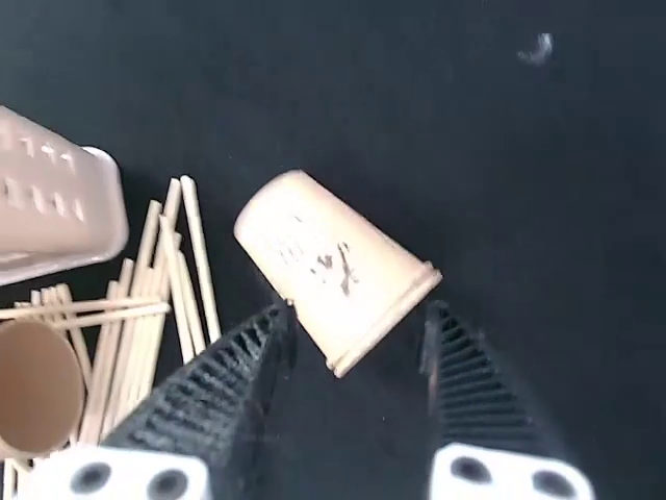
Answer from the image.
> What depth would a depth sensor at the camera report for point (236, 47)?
29.1 cm
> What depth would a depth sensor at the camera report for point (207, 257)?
28.9 cm
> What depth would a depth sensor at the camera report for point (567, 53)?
27.4 cm
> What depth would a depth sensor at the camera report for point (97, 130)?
29.8 cm
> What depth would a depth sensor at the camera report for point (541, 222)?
27.2 cm
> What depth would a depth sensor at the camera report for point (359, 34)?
28.5 cm
